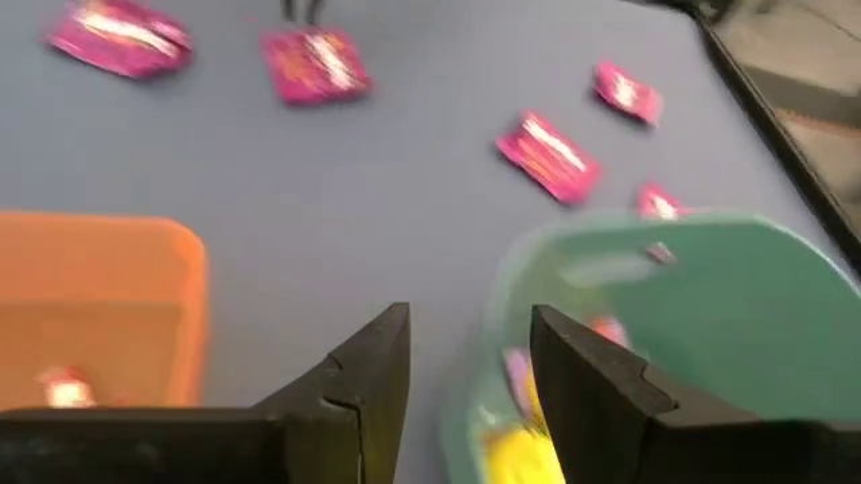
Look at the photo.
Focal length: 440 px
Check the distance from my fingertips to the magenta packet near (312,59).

approximately 11.8 in

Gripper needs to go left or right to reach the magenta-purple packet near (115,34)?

left

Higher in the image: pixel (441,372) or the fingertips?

the fingertips

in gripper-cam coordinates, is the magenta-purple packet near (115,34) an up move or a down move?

up

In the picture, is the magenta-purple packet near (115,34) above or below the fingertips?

above

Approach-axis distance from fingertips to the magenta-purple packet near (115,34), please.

approximately 9.0 in

